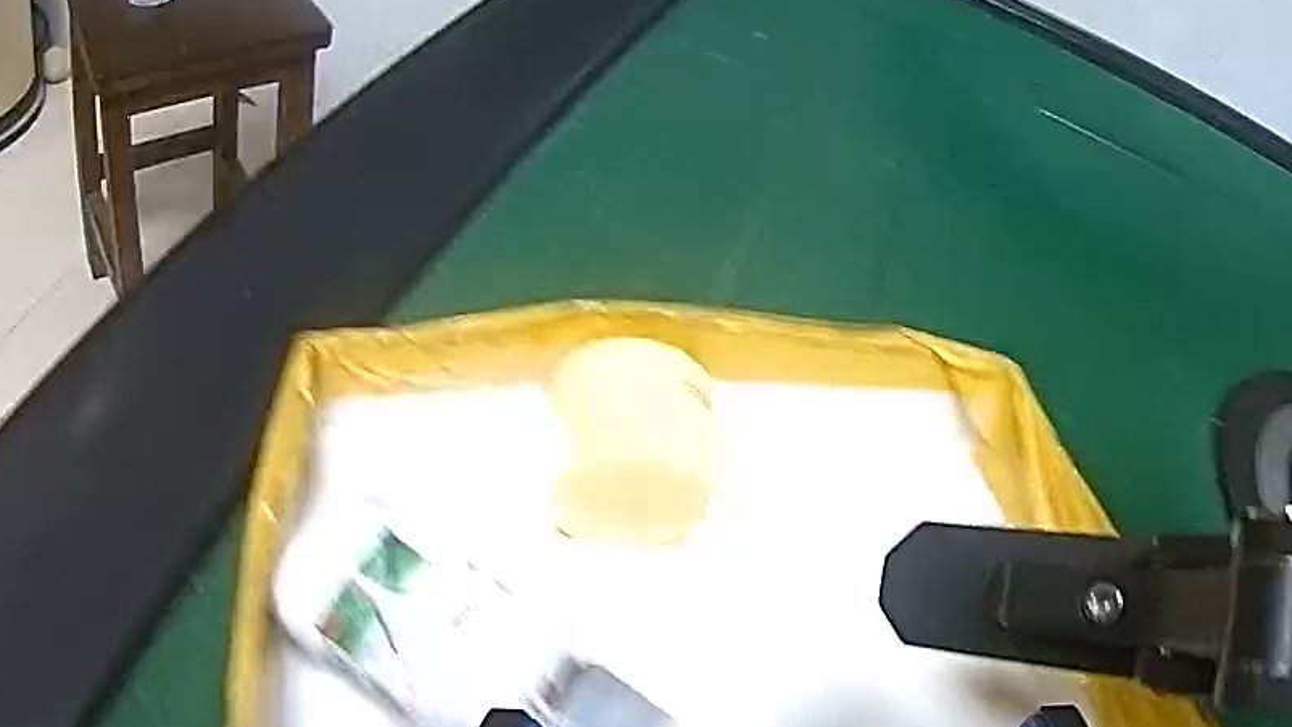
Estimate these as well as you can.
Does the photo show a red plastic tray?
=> nope
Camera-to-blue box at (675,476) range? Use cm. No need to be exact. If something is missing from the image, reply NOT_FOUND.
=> NOT_FOUND
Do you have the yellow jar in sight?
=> yep
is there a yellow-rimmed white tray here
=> yep
